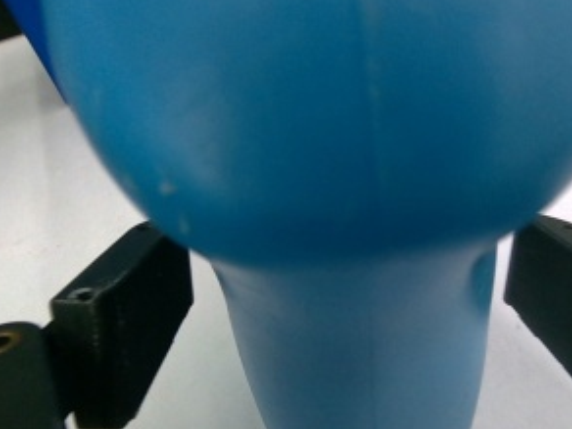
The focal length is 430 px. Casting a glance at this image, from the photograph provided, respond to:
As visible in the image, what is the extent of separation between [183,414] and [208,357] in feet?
0.08

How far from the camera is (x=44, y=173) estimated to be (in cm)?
29.3

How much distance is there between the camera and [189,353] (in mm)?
179

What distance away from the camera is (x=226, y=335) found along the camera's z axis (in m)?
0.18

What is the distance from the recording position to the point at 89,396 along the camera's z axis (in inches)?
2.73

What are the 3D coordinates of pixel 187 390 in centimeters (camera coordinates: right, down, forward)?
(-3.8, 6.9, 16.8)

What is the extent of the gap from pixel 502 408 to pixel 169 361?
0.421 ft

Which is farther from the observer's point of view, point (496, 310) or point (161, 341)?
point (496, 310)

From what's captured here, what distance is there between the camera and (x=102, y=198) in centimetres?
26.3

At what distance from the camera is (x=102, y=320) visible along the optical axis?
0.218 feet

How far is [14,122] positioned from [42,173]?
0.310 ft

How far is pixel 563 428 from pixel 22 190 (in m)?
0.31

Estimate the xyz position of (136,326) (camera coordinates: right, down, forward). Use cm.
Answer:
(-2.6, 1.9, 7.5)

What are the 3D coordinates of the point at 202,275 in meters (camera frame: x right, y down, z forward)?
(-0.040, 0.029, 0.209)

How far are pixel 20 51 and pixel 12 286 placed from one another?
357 mm

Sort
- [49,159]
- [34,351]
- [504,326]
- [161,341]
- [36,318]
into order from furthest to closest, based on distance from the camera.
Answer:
[49,159] → [36,318] → [504,326] → [161,341] → [34,351]

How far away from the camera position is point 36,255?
23.7 cm

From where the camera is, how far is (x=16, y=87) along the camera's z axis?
0.40m

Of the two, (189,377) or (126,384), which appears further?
(189,377)

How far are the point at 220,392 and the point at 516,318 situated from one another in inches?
4.75

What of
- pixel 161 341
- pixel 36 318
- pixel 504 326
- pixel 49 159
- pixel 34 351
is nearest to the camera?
pixel 34 351

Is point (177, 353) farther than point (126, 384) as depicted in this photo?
Yes

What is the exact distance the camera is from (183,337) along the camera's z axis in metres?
0.18
